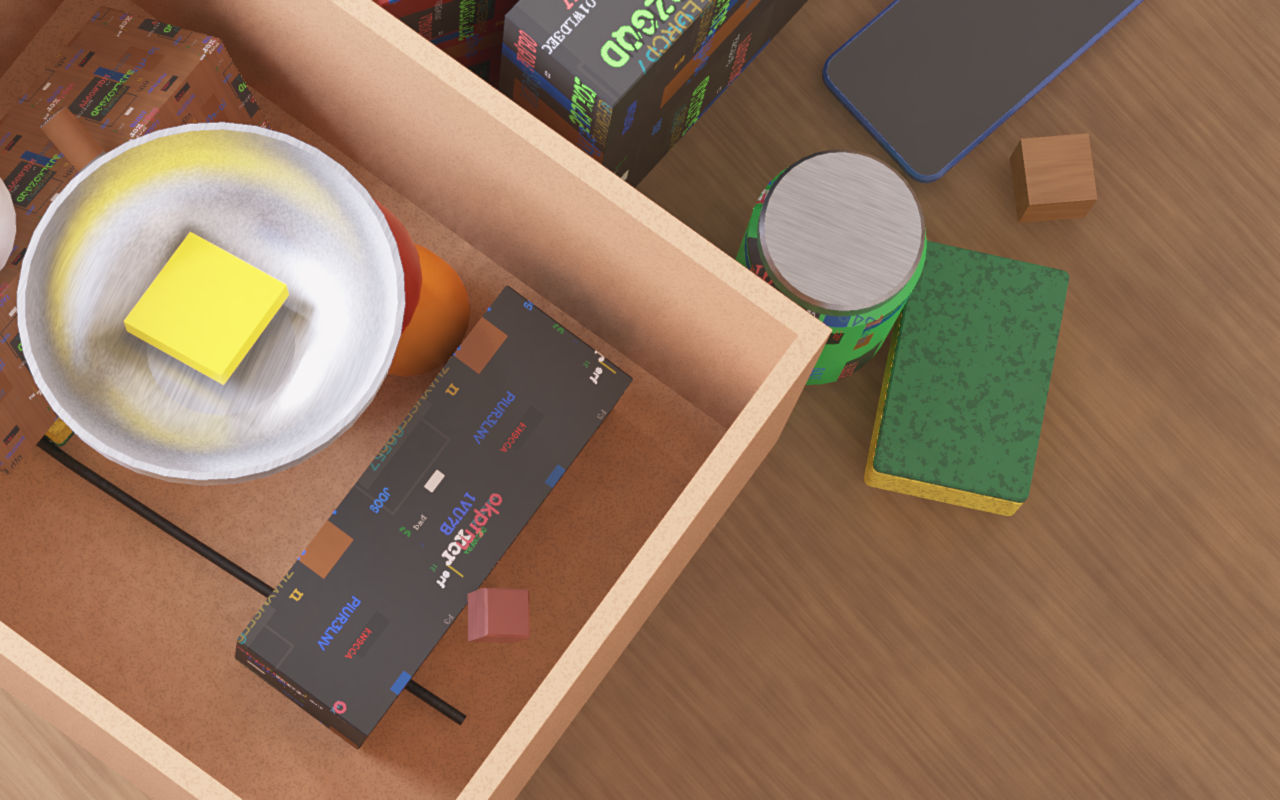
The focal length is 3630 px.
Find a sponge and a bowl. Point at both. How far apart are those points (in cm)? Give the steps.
Sponge: pixel (968, 380), depth ≈ 164.7 cm
Bowl: pixel (260, 225), depth ≈ 153.0 cm
Gap across the image ≈ 31.6 cm
Depth gap = 164.7 - 153.0 = 11.7 cm
Straight-line distance = √(gap across the image² + depth gap²) = √(31.6² + 11.7²) = 33.7 cm
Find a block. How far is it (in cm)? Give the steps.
Pixel: (498, 615)
Edge pixels: (468, 615), (529, 615)
Size in pixels = 529 - 468 = 61 px
Actual size ≈ 2.6 cm
Depth = focal length · actual size / size in pixels = 3630 · 2.6 / 61 = 154.7 cm
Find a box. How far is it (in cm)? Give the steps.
Pixel: (431, 517)
Edge pixels: (292, 701), (569, 332)
Size in pixels = √((569 - 292)² + (701 - 332)²) = 461 px
Actual size ≈ 20.2 cm
Depth = focal length · actual size / size in pixels = 3630 · 20.2 / 461 = 159.1 cm
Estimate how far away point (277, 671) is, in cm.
155.6
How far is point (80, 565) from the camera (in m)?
1.639
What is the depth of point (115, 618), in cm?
163.5
